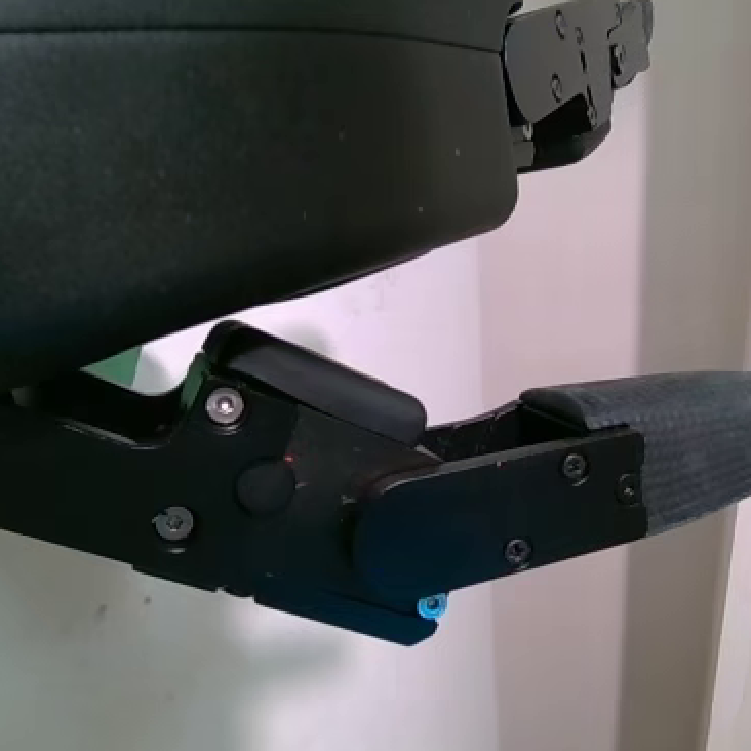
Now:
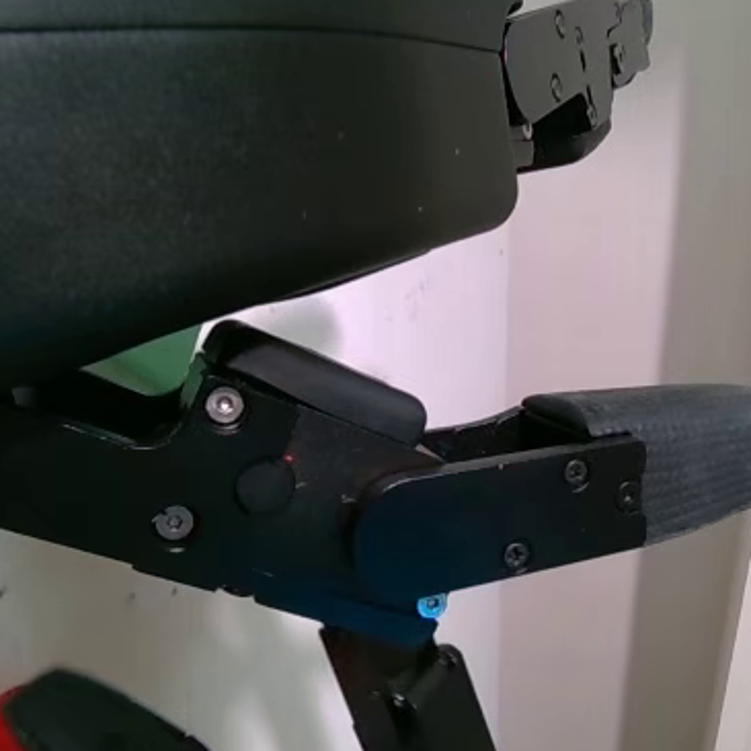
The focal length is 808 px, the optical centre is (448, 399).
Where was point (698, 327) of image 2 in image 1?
[670, 297]
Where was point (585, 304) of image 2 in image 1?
[556, 281]
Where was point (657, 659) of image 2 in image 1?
[650, 629]
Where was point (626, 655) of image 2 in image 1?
[619, 627]
